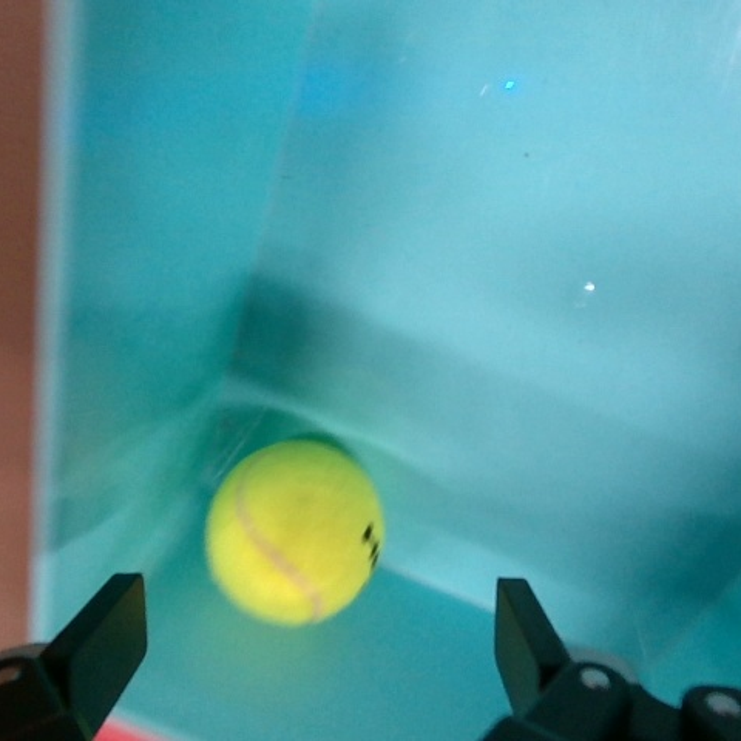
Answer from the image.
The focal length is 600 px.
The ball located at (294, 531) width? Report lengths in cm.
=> about 6.7 centimeters
